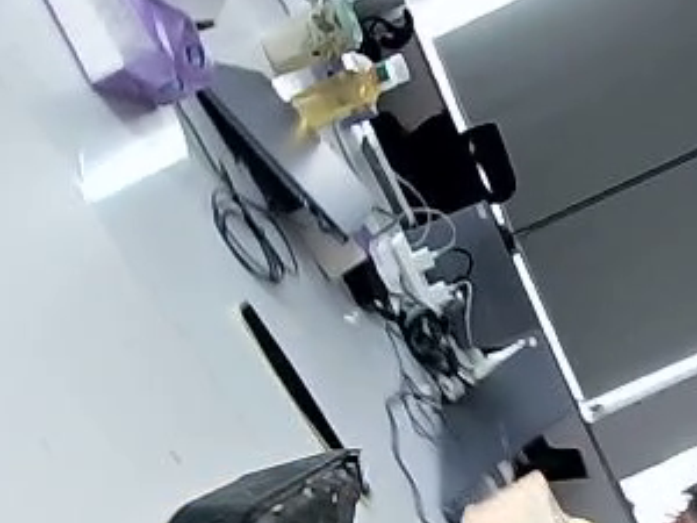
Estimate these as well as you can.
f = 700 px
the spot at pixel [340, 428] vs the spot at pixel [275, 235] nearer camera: The spot at pixel [340, 428]
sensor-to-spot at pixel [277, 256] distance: 82.4 cm
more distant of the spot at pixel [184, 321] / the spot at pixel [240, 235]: The spot at pixel [240, 235]
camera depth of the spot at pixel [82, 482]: 37.6 cm
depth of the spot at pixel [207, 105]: 85.6 cm
